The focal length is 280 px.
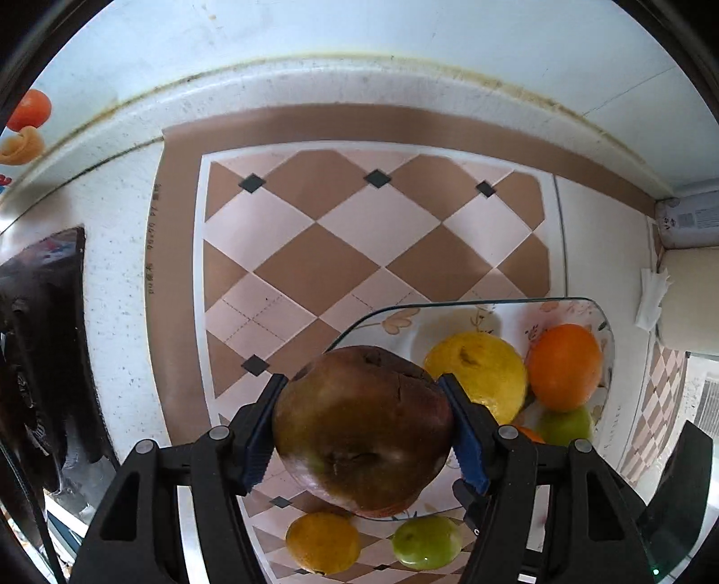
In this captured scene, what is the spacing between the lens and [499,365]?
12.4cm

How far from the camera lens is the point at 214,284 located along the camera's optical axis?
0.161 m

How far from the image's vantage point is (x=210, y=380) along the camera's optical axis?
0.537 ft

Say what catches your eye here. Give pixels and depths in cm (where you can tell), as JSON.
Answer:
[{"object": "desk", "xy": [122, 315]}, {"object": "dark red-brown apple", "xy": [364, 431], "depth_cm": 7.3}]

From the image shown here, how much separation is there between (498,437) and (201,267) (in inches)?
7.23

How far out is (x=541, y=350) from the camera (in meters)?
0.161

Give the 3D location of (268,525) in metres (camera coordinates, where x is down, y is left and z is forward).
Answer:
(0.192, 0.082, 0.175)

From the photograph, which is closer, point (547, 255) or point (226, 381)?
point (226, 381)

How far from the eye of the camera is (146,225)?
0.494 ft

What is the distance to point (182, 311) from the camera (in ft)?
0.521

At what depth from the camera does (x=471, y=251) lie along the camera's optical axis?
7.08 inches

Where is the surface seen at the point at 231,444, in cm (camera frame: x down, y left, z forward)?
(4.1, 3.9, 6.7)

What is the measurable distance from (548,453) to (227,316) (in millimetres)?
181

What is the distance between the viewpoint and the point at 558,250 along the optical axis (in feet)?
0.624

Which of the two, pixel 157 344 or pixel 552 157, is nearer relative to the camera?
pixel 157 344

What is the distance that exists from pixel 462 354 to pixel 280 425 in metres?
0.092

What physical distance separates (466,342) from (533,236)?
12.4 centimetres
